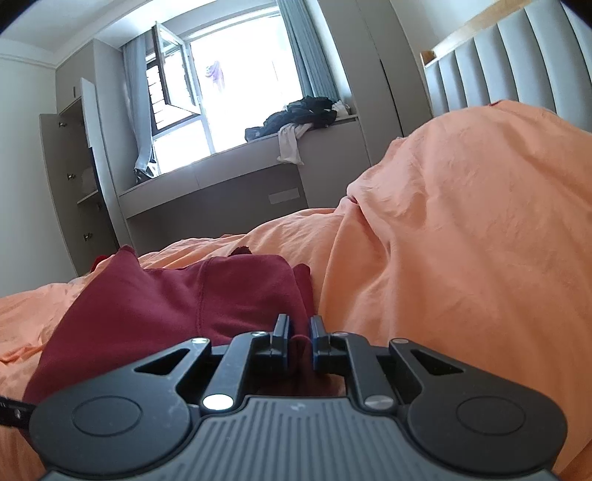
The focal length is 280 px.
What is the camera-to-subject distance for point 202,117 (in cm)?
215.8

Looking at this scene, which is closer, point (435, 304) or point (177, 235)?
point (435, 304)

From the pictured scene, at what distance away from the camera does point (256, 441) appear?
4.7 centimetres

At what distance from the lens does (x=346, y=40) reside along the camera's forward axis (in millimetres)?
1420

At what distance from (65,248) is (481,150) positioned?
2487 millimetres

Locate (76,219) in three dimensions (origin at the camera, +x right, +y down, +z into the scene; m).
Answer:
(-1.904, -0.327, 1.749)

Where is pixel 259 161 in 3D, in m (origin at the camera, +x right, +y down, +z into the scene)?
(-0.258, -0.620, 1.695)

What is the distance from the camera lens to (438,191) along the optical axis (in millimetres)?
273

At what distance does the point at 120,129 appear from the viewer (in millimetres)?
1797

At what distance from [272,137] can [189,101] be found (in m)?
1.08

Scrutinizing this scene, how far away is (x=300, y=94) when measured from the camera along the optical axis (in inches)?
83.34

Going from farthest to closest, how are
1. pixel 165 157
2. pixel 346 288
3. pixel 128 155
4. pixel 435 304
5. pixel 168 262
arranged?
pixel 165 157 → pixel 128 155 → pixel 168 262 → pixel 346 288 → pixel 435 304

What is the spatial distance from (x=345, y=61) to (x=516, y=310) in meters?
1.92

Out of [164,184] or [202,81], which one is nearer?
[164,184]

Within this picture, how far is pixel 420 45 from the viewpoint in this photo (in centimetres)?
128.6

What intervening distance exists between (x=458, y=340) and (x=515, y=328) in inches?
1.27

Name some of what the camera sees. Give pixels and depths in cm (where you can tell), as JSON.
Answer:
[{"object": "rumpled orange duvet", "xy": [462, 241], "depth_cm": 18.1}, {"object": "open cupboard", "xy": [74, 177], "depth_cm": 173.0}, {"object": "window ledge", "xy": [258, 147]}]

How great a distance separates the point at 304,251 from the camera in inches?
11.78
